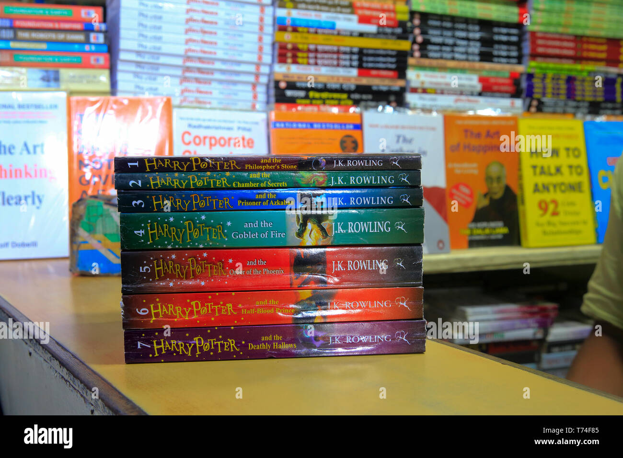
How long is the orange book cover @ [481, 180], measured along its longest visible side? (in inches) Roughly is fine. 7 inches.
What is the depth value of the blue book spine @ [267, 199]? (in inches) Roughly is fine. 20 inches.
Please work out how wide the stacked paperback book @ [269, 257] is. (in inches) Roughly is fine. 5 inches.
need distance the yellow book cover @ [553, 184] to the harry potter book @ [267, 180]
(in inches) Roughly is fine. 25 inches.
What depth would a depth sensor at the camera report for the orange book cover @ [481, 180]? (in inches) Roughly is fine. 40 inches.
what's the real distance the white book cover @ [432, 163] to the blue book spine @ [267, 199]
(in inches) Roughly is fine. 20 inches.
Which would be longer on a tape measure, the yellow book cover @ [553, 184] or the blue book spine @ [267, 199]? The blue book spine.
